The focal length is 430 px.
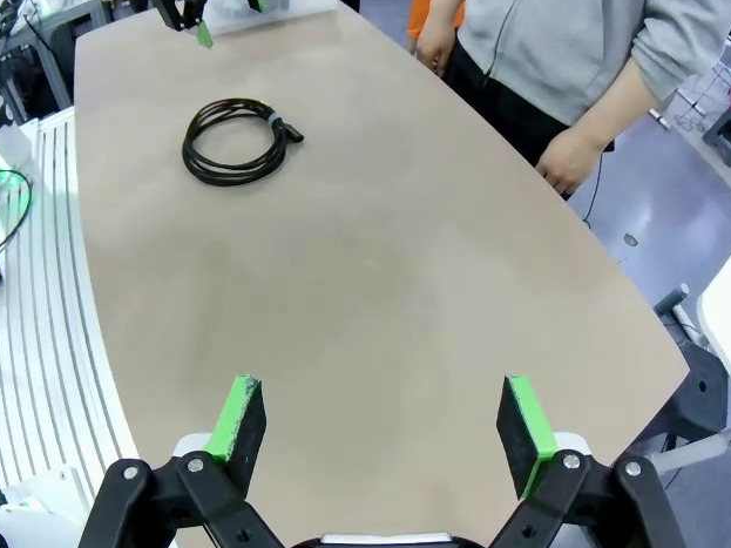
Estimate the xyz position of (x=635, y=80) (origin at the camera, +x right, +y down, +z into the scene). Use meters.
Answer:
(0.407, -0.295, 0.500)

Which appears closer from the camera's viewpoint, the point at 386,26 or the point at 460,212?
the point at 460,212

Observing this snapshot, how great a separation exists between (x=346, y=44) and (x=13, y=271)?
0.739 metres

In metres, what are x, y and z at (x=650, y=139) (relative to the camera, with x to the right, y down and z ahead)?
(1.936, -0.930, 2.319)

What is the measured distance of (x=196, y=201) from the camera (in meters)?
0.482

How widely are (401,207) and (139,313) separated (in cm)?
32.5

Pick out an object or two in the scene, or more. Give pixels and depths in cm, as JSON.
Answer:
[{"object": "coil", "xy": [191, 148], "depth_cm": 50.5}]

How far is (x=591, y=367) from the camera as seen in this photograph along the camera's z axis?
0.417 metres

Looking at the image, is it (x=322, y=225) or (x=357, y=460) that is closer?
(x=357, y=460)

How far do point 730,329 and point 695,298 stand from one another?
155.6cm

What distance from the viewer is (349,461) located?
34.8 cm

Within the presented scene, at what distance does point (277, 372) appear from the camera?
1.263ft

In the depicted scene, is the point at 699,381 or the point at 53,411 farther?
the point at 699,381

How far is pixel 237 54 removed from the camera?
2.204 feet

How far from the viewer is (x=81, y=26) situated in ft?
7.766

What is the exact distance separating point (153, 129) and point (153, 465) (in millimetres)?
465

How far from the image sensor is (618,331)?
1.461 feet

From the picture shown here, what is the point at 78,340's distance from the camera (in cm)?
51.8
